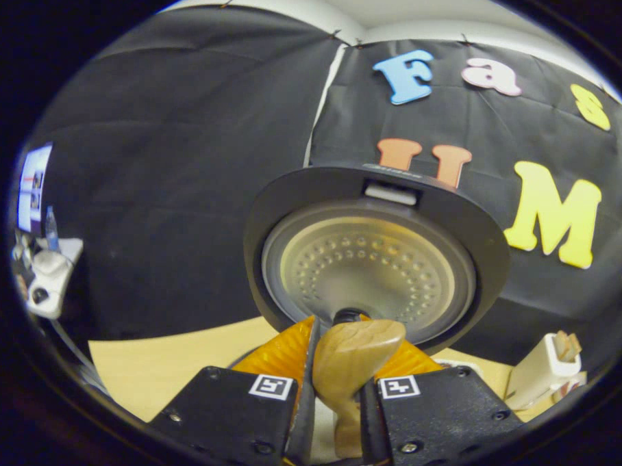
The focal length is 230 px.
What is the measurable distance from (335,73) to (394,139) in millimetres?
593

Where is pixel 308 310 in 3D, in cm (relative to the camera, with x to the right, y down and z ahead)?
(-0.3, 7.3, 17.5)

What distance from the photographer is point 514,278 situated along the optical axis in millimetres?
418

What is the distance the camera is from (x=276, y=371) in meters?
0.081

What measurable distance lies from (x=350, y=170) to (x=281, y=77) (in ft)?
3.577

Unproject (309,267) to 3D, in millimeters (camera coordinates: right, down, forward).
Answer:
(-1, 29, 164)

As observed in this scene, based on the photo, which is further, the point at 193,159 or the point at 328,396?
the point at 193,159

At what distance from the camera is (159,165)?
689 millimetres

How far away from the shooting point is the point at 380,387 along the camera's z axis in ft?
0.194

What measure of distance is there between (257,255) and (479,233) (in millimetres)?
156

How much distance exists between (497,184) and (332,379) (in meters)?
0.714

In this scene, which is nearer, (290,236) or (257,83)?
(290,236)

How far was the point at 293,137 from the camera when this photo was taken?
0.890 m

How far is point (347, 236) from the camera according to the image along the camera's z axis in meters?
0.140

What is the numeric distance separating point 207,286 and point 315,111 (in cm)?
104.6

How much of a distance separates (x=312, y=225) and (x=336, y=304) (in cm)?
7.4

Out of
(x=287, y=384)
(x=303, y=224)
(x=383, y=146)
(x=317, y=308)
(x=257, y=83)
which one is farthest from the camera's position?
(x=257, y=83)

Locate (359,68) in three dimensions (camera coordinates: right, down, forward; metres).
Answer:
(0.202, -0.897, 0.747)

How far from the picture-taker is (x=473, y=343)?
1.510 feet

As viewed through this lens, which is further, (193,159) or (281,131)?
(281,131)

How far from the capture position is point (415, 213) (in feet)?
0.371

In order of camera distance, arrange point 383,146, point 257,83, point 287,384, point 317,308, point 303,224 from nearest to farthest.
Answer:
1. point 287,384
2. point 303,224
3. point 317,308
4. point 383,146
5. point 257,83

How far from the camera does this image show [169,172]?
727mm
